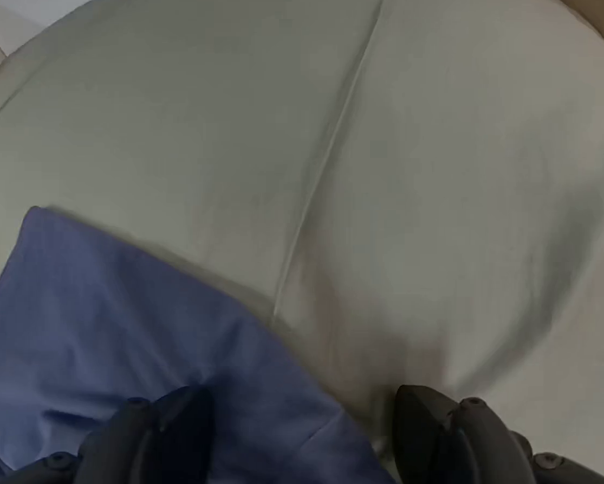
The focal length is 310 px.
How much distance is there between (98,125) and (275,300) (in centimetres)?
18.9

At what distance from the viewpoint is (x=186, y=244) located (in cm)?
12.7

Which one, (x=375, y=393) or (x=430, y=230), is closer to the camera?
(x=375, y=393)

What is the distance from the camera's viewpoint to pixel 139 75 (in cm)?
20.7

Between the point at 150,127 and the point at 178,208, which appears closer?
the point at 178,208

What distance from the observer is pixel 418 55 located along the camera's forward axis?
17.4 centimetres

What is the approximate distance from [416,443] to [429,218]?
0.085 m

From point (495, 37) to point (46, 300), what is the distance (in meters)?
0.356

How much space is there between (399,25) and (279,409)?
0.863 feet

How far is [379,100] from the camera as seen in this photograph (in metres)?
0.154

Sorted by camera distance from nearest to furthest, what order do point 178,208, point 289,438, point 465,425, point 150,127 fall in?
point 465,425
point 289,438
point 178,208
point 150,127

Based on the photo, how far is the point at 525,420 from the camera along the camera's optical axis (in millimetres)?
79

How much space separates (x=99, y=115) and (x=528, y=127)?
11.32 inches

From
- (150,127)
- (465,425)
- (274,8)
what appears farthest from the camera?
(274,8)

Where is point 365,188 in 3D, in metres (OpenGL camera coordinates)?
(0.027, 0.023, -0.128)

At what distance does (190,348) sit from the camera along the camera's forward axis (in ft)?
0.341

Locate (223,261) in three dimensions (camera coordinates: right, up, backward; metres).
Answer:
(-0.032, -0.008, -0.121)

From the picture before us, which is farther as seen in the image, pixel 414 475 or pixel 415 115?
pixel 415 115

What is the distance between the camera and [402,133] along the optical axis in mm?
141

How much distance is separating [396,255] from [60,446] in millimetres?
171

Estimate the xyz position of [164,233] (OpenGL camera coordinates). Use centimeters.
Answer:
(-6.2, 0.5, -13.1)

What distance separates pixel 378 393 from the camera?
92 millimetres

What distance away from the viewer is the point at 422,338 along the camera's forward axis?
0.323 ft
